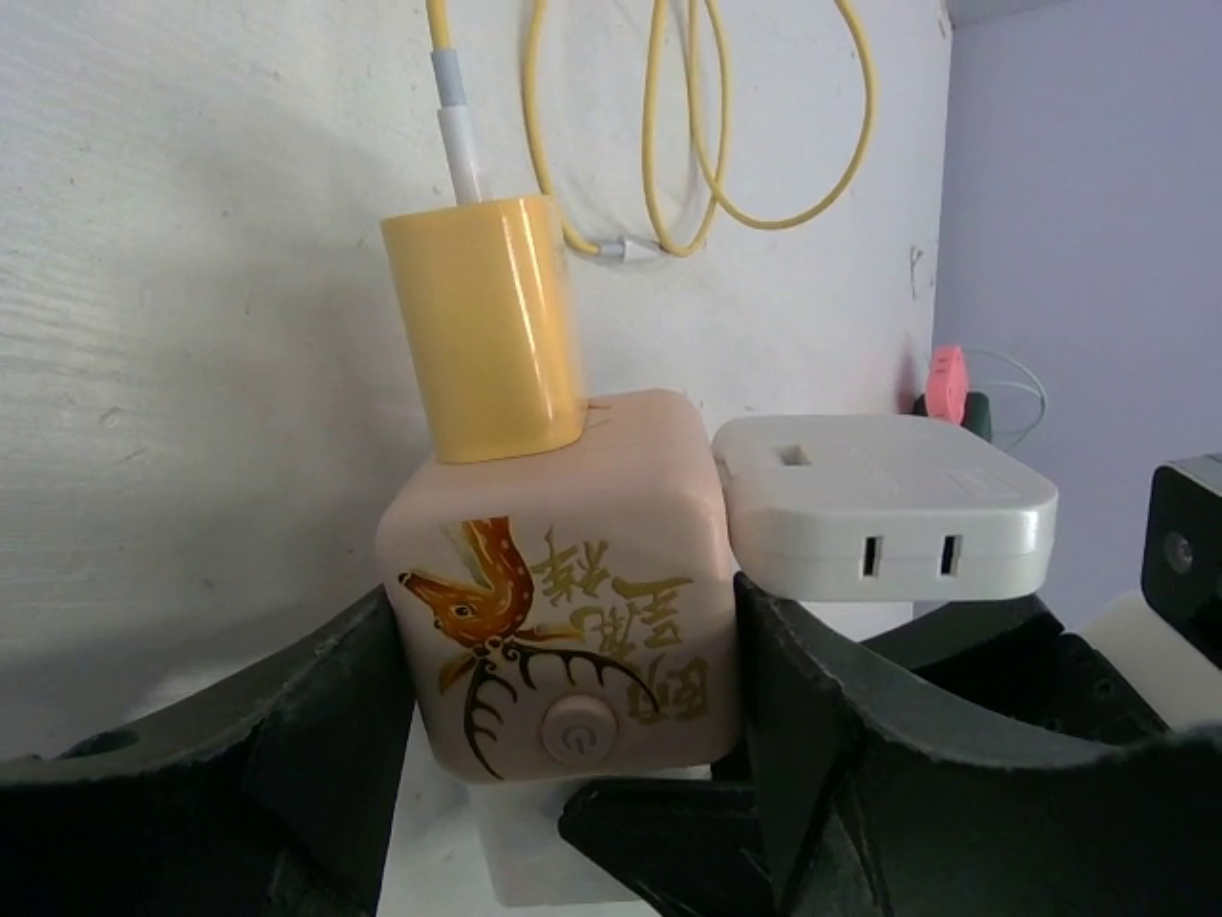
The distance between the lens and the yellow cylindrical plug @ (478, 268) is 12.4 cm.
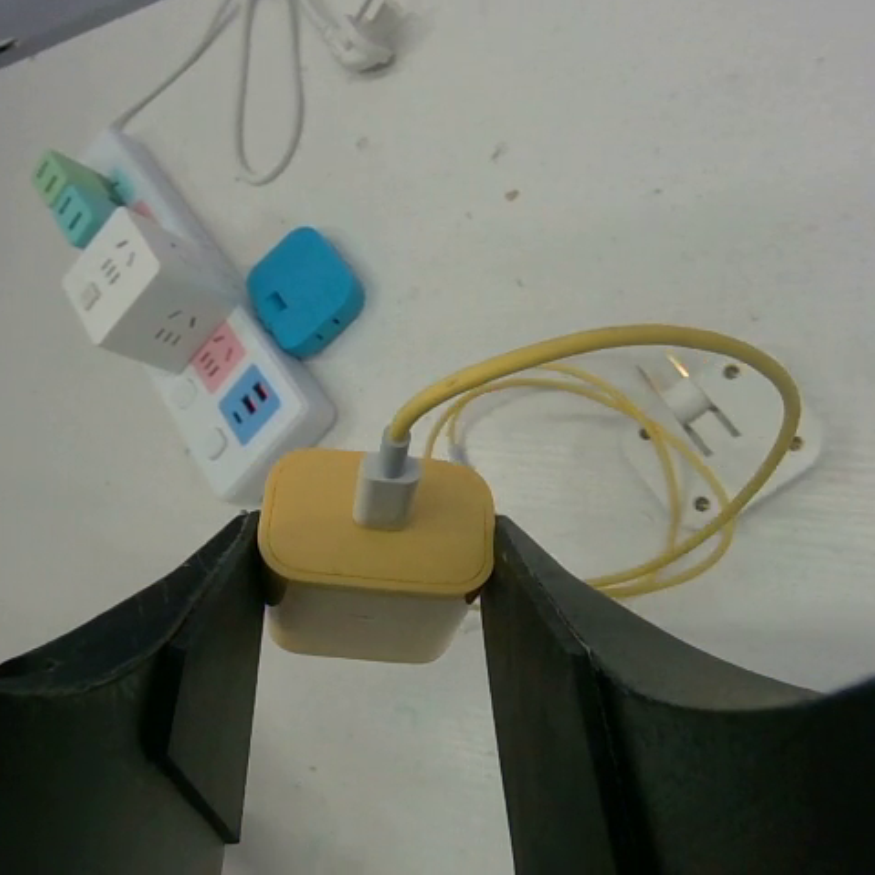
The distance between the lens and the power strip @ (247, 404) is 39.4 cm.
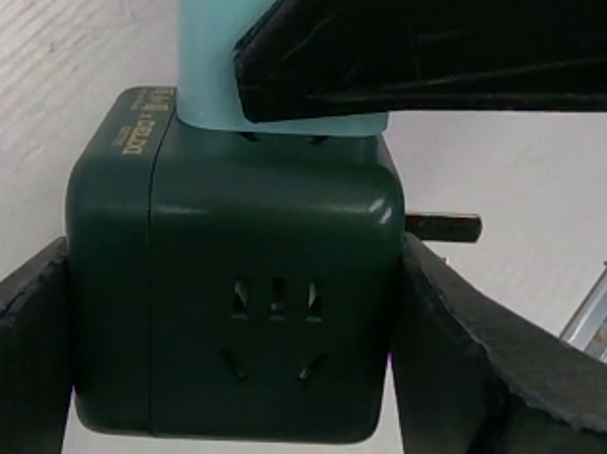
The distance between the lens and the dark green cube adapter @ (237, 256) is 12.4 cm.
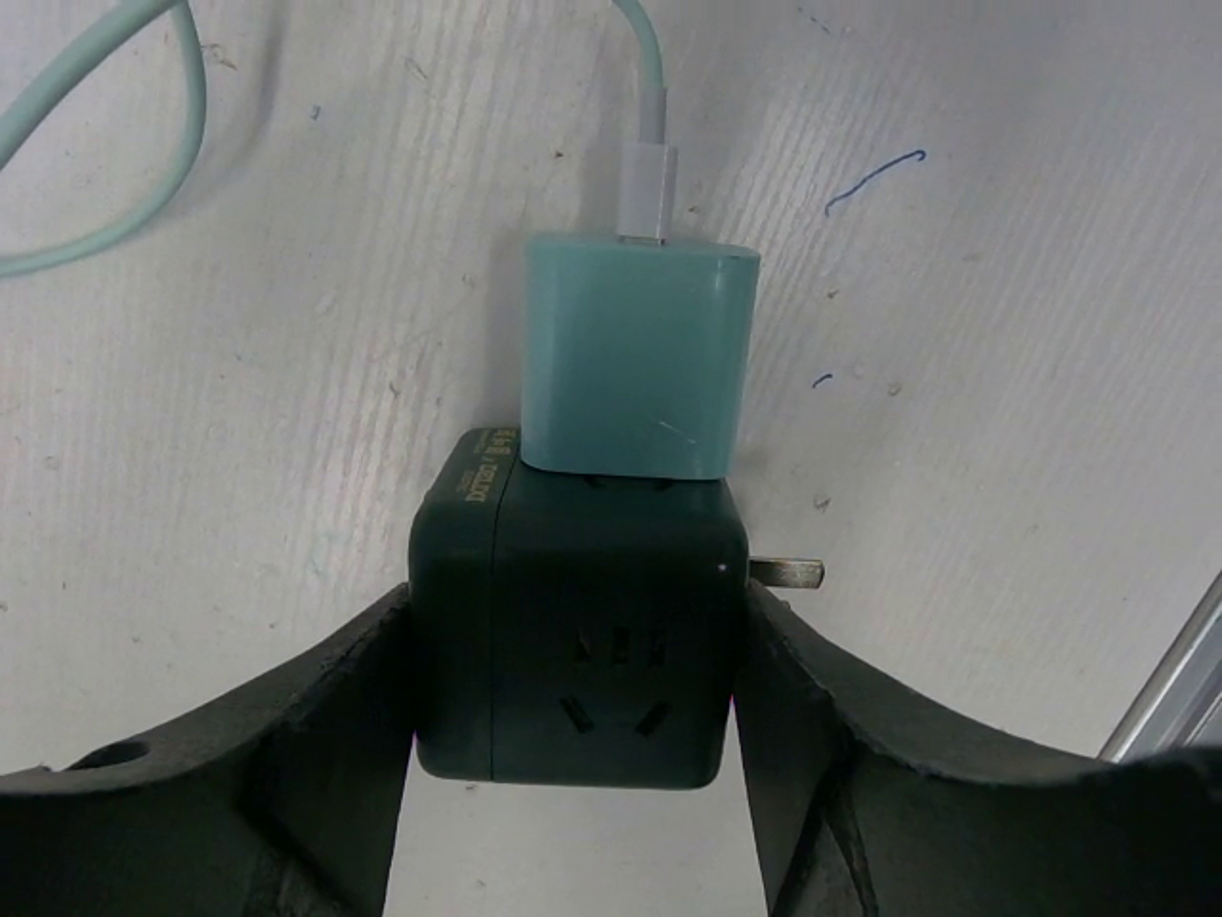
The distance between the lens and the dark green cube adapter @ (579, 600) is 12.5 cm.
